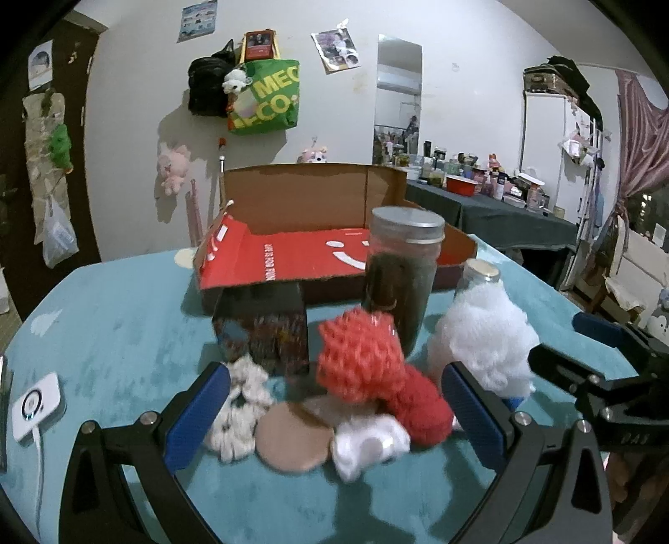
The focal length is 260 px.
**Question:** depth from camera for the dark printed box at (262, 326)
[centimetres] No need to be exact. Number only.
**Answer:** 17

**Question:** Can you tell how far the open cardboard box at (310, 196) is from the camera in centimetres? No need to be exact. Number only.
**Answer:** 46

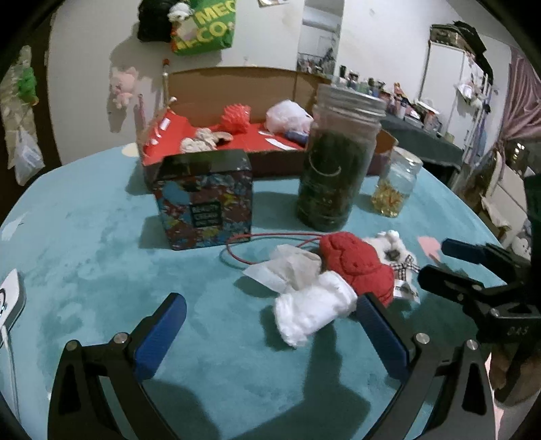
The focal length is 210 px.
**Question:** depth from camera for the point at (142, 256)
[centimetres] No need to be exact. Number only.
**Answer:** 14

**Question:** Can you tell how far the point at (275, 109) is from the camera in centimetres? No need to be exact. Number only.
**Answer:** 35

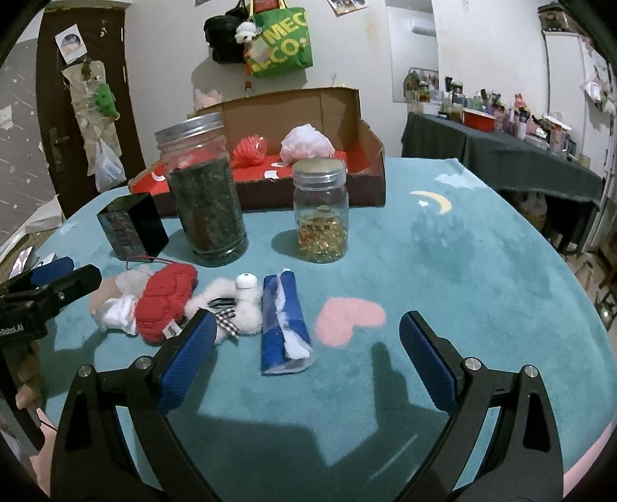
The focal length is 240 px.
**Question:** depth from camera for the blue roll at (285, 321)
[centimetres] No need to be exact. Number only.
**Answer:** 13

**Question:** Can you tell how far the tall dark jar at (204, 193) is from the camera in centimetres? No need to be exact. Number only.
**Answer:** 16

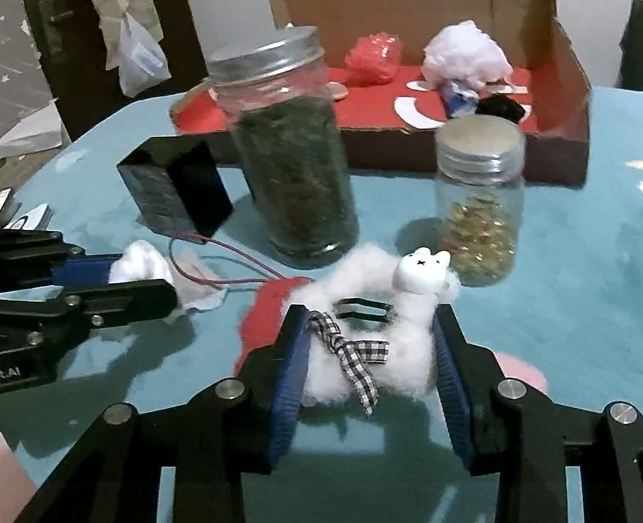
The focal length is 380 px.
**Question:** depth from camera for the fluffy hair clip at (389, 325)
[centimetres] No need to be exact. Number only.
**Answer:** 11

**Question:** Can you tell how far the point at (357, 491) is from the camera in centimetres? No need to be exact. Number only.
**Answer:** 13

